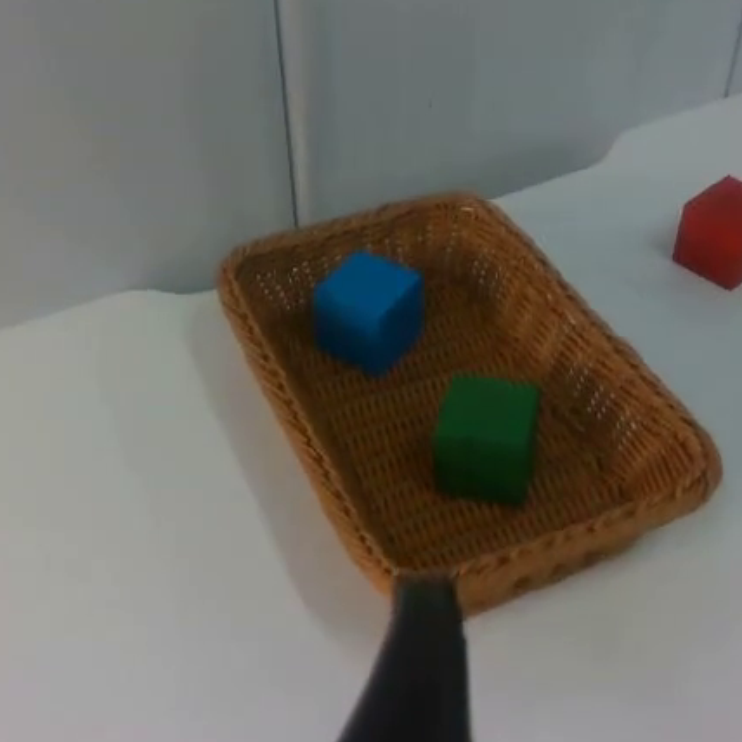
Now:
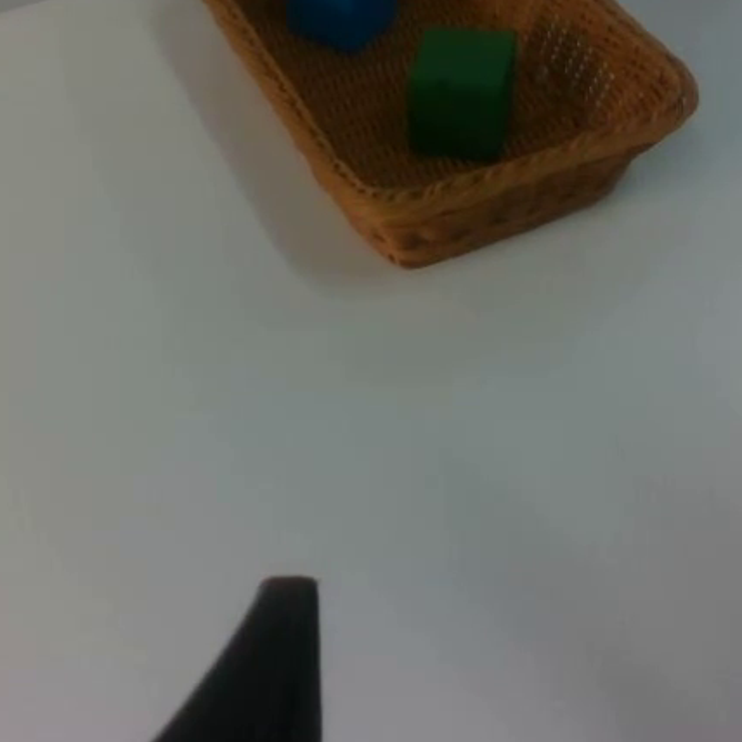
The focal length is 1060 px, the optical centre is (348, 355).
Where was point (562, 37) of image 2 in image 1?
[584, 377]
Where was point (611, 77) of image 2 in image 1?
[633, 427]
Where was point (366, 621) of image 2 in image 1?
out of view
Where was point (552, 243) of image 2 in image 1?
[577, 600]
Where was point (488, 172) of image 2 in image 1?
[512, 552]
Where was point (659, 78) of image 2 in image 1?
[682, 443]
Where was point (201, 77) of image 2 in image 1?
[231, 393]
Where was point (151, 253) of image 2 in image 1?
[174, 600]
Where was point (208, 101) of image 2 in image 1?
[237, 421]
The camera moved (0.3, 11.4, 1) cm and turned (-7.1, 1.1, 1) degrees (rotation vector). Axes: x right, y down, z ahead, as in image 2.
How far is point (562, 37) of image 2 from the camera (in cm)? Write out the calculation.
Match in image 1: (584, 377)
Lens distortion: small
With the camera's turn undone = (584, 377) rotated by (7.1, -1.1, -1) degrees = (563, 241)
Disparity in y = 241 - 37 = 204 px
Pixels from centre = 241 - 355 = -114 px
Depth = (focal length * move down - pixels from centre * move ahead) / disparity = (1060 * 11.4 - (-114) * 1) / 204 = (12084 - (-114)) / 204 = 12198 / 204 = 59.8 cm
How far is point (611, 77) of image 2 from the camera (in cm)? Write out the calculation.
Match in image 1: (633, 427)
Lens distortion: small
With the camera's turn undone = (633, 427) rotated by (7.1, -1.1, -1) degrees = (611, 291)
Disparity in y = 291 - 77 = 214 px
Pixels from centre = 291 - 355 = -64 px
Depth = (focal length * move down - pixels from centre * move ahead) / disparity = (1060 * 11.4 - (-64) * 1) / 214 = (12084 - (-64)) / 214 = 12148 / 214 = 56.8 cm
